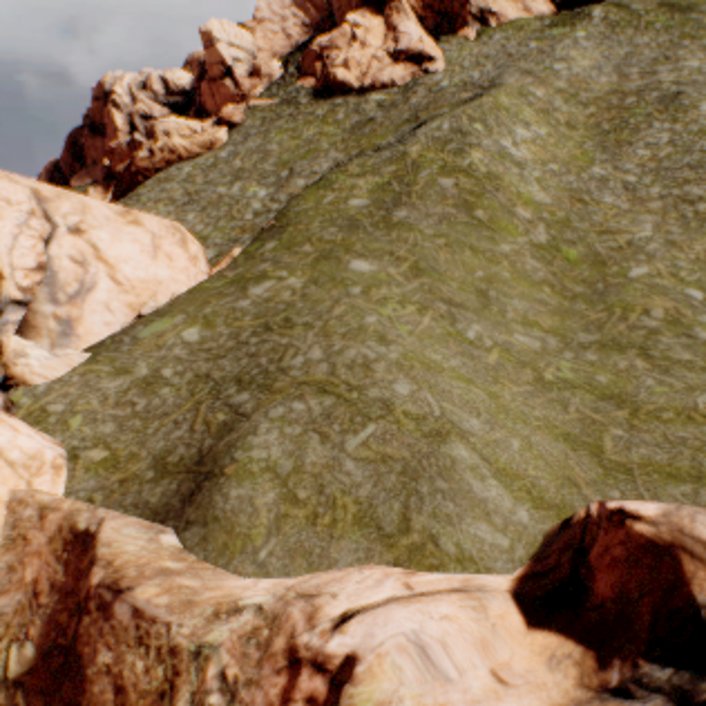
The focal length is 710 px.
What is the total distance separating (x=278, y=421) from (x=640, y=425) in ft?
34.6

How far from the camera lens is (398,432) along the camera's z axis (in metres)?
18.6

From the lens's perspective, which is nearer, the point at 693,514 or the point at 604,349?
the point at 693,514

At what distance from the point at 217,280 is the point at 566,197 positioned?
17902 millimetres

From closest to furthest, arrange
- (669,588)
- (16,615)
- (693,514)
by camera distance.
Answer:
(669,588)
(693,514)
(16,615)

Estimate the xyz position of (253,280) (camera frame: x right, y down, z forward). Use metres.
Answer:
(-3.83, -2.81, 29.23)

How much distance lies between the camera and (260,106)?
72459mm

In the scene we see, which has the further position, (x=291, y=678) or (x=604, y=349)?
(x=604, y=349)

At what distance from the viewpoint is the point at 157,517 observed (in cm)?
1858

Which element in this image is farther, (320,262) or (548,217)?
(548,217)

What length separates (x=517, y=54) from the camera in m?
63.9

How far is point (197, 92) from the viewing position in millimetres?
82748

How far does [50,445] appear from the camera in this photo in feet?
71.4

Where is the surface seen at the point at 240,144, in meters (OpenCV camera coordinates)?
(-9.53, -18.03, 65.06)

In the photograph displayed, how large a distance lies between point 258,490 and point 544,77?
49624 mm

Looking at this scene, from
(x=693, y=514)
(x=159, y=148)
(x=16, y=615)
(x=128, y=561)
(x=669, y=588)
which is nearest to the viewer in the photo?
(x=669, y=588)

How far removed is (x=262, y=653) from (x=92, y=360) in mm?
16330

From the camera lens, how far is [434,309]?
84.2ft

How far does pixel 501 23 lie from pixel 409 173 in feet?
144

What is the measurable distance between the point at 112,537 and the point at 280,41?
74.6 m

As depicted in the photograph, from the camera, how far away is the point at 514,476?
17782 millimetres

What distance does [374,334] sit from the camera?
23.3 metres

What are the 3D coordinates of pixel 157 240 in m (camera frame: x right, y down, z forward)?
(-8.86, -5.10, 34.49)
